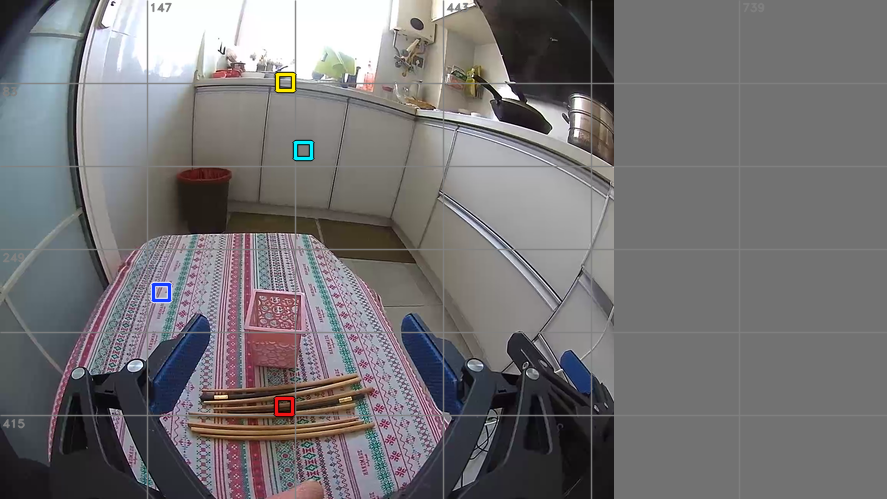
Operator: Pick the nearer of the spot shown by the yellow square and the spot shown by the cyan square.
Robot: the spot shown by the yellow square
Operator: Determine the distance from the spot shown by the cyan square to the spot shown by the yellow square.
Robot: 15.2 in
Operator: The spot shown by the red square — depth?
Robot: 11.1 in
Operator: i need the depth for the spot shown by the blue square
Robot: 16.9 in
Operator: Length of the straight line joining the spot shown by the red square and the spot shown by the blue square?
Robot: 13.3 in
